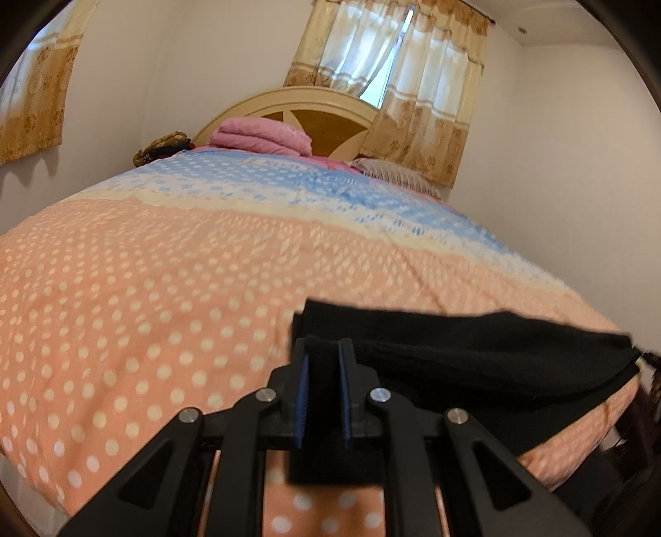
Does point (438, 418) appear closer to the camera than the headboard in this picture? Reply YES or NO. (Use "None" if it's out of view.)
YES
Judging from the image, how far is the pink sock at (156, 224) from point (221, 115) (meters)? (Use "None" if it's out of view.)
None
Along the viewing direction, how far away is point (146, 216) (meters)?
0.29 m
